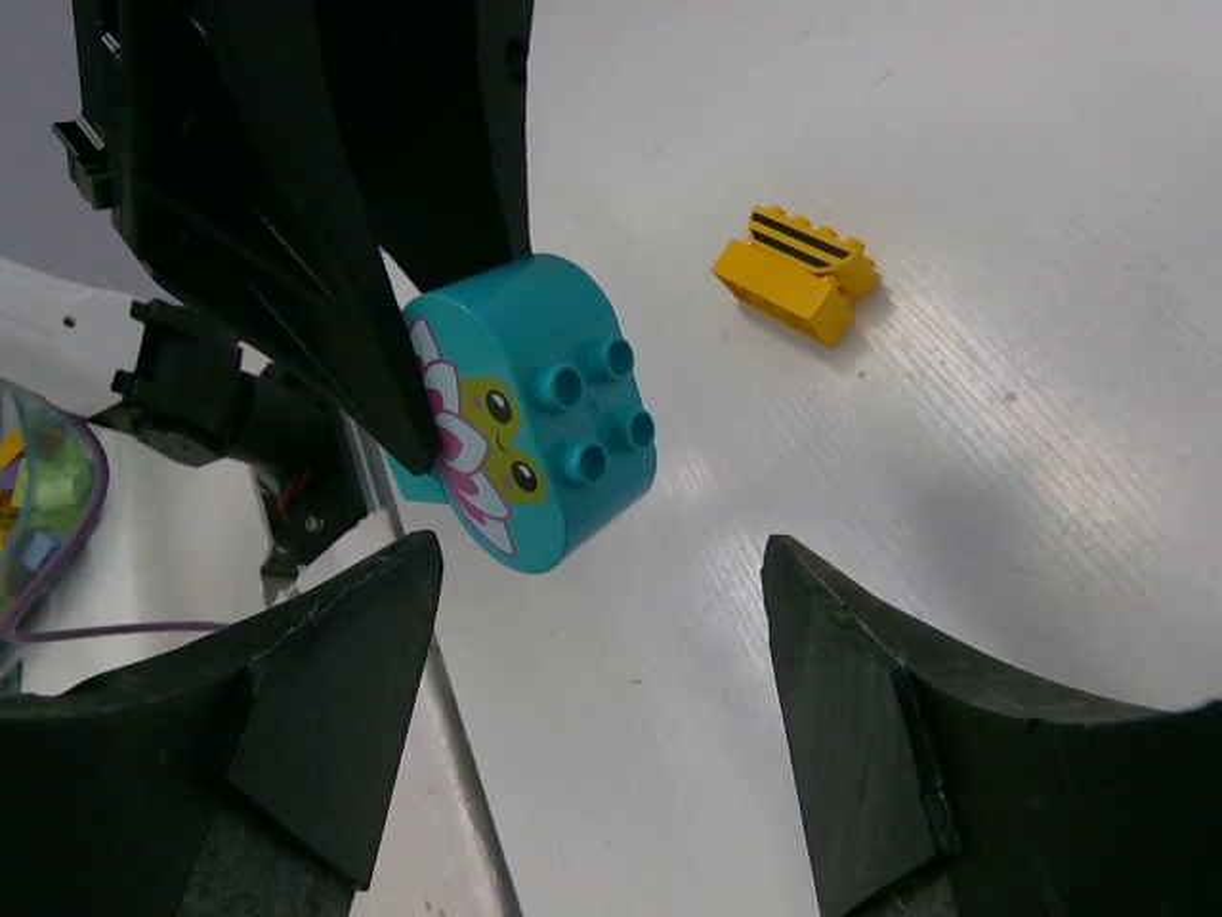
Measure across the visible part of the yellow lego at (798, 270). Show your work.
Actual size ≈ 6.1 cm
Opposite edges: (742, 241), (855, 299)
Apparent size = √((855 - 742)² + (299 - 241)²) = 127 px
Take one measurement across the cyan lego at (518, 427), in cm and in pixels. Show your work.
Actual size ≈ 5.8 cm
Opposite edges: (469, 280), (562, 559)
Apparent size = √((562 - 469)² + (559 - 280)²) = 294 px
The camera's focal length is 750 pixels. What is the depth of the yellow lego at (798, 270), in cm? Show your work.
Distance = focal length · actual size / apparent size = 750 · 6.1 / 127 = 36.0 cm
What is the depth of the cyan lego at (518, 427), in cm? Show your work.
Distance = focal length · actual size / apparent size = 750 · 5.8 / 294 = 14.8 cm
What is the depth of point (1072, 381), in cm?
29.2
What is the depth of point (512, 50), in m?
0.162
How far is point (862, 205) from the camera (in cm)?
36.5
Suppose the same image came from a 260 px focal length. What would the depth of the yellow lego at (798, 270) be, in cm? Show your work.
Distance = focal length · actual size / apparent size = 260 · 6.1 / 127 = 12.5 cm
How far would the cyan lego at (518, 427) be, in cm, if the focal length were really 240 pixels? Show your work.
Distance = focal length · actual size / apparent size = 240 · 5.8 / 294 = 4.7 cm
